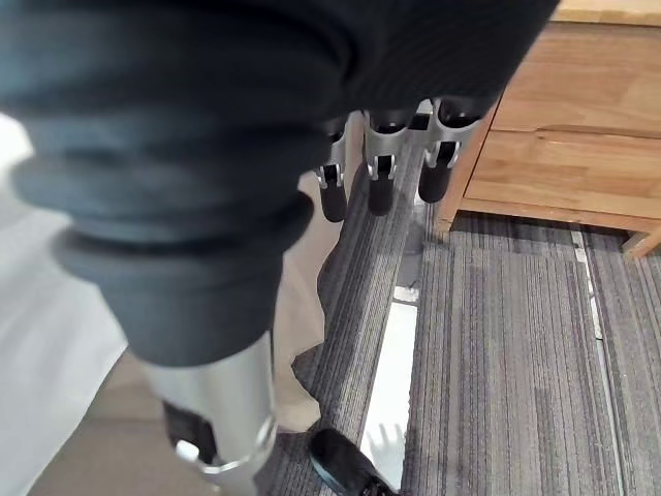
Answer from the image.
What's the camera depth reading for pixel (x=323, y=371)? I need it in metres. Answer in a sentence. The z-distance from the camera to pixel (x=323, y=371) is 0.640 m.
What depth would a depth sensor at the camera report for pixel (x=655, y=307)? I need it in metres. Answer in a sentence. The camera sees pixel (x=655, y=307) at a depth of 0.679 m.
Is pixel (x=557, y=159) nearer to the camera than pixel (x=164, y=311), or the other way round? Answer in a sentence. Depth-wise, of pixel (x=164, y=311) and pixel (x=557, y=159), the nearer is pixel (x=164, y=311).
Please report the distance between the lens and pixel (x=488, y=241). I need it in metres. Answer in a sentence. The camera's distance to pixel (x=488, y=241) comes out to 0.779 m.
